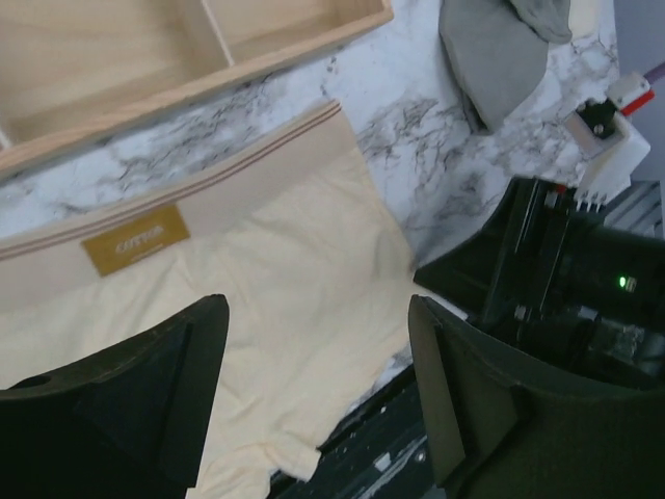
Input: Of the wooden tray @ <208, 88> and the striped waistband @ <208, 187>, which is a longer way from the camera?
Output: the striped waistband
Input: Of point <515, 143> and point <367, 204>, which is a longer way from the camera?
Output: point <515, 143>
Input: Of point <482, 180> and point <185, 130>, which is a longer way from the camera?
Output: point <482, 180>
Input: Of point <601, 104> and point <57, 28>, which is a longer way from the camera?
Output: point <601, 104>
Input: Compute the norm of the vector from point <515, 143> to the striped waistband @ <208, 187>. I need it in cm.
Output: approximately 30.9 cm
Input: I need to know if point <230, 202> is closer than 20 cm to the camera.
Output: nope
